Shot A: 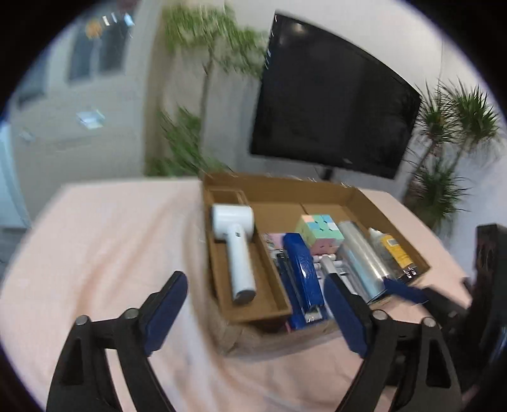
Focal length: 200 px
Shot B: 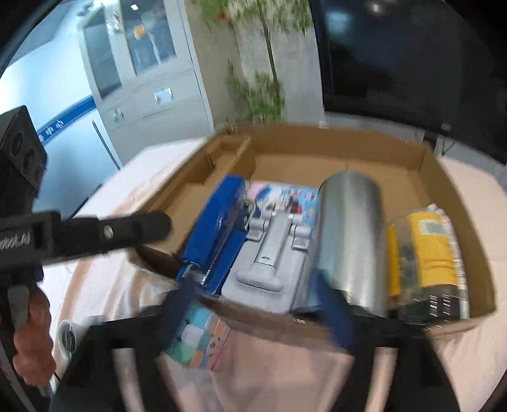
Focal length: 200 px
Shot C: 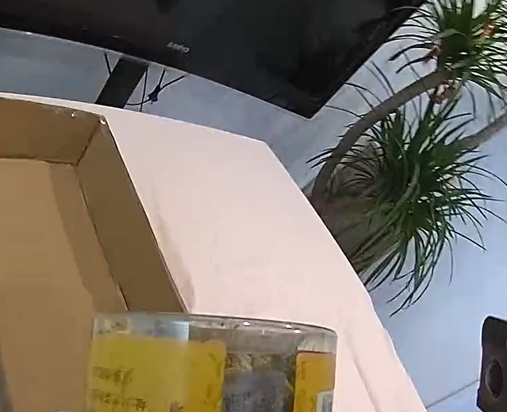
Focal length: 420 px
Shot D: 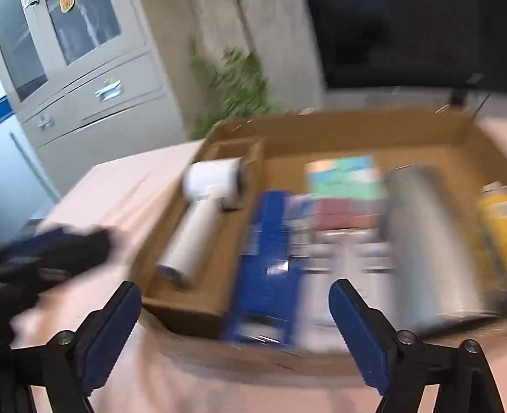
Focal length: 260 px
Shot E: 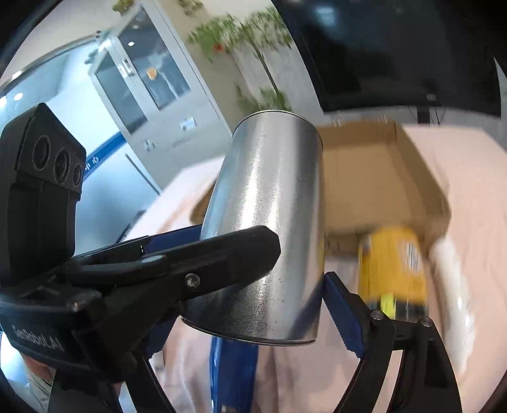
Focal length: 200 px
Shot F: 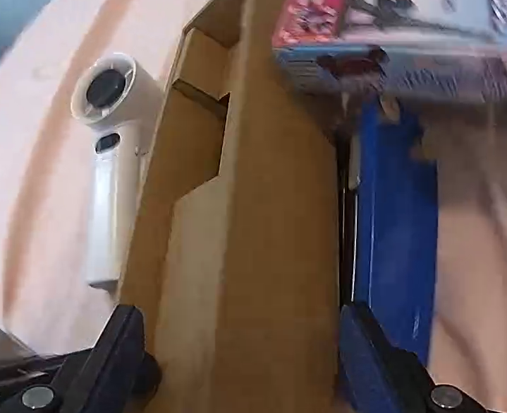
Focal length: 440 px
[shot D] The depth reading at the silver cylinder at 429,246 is 17.0 cm.
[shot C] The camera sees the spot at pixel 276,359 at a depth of 9.2 cm.
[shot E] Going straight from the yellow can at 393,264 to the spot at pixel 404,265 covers 1.2 cm.
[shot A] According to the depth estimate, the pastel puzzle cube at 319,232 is 30.2 cm from the camera.
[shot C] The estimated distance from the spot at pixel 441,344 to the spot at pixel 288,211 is 128.6 cm.
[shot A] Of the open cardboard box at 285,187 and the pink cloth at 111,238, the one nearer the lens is the pink cloth.
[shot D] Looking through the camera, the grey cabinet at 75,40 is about 66.4 cm away.
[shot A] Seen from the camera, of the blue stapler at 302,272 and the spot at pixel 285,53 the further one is the spot at pixel 285,53.
